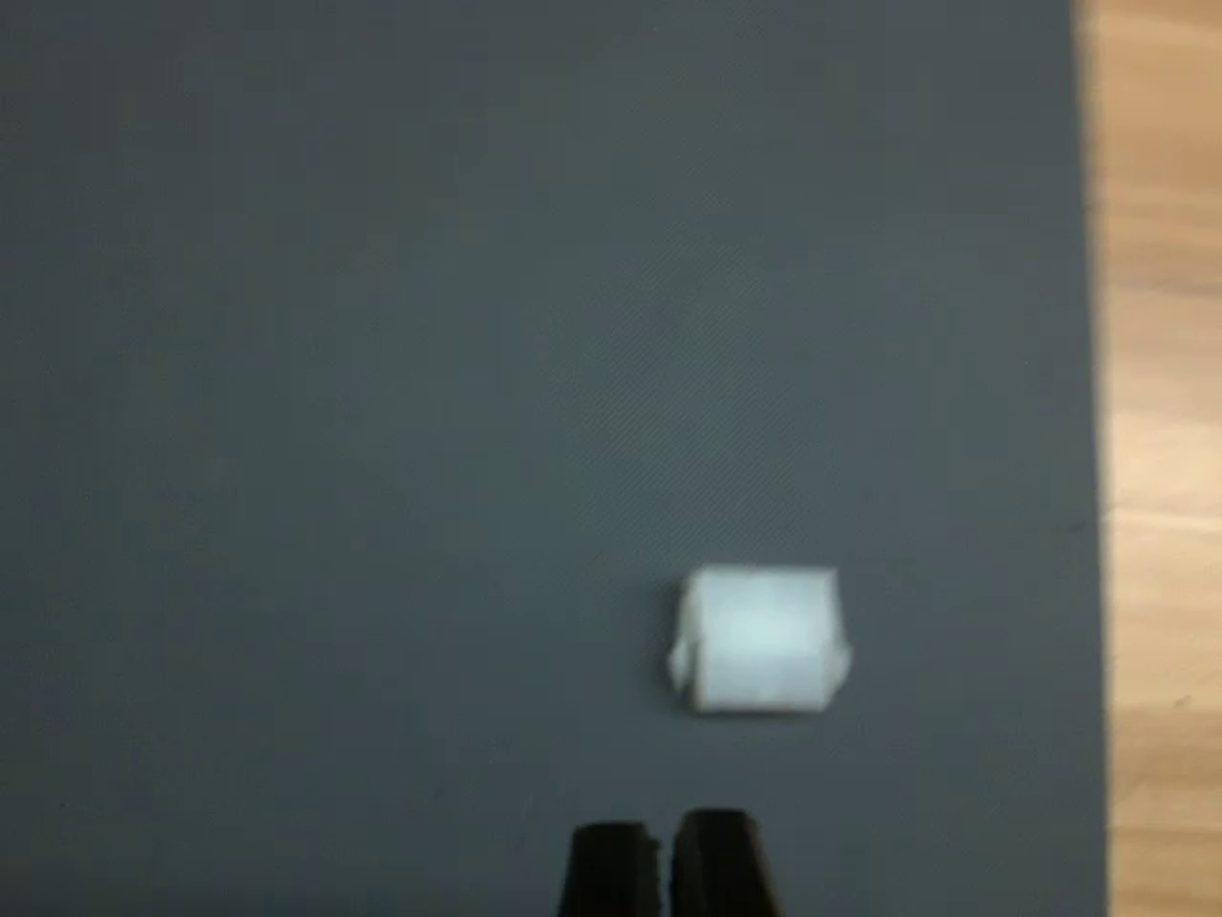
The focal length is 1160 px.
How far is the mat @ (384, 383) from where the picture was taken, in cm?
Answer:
21.5 centimeters
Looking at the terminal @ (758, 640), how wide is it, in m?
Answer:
0.032 meters
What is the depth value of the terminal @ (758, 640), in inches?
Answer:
8.0 inches
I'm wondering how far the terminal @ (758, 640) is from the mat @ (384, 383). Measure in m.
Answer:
0.083 meters
